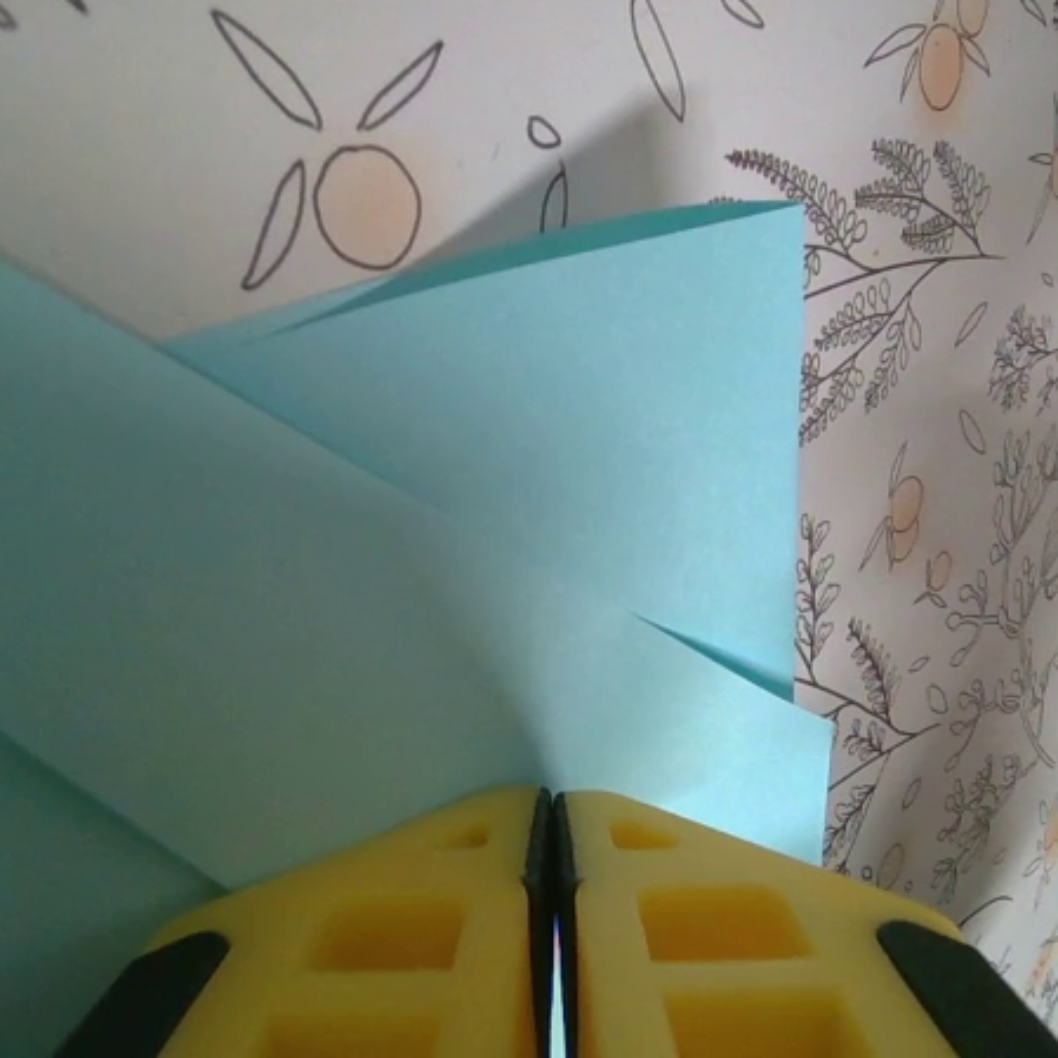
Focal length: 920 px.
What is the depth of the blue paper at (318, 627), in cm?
7.0
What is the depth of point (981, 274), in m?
0.14
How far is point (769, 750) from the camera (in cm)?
11.2
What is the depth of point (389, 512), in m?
0.07
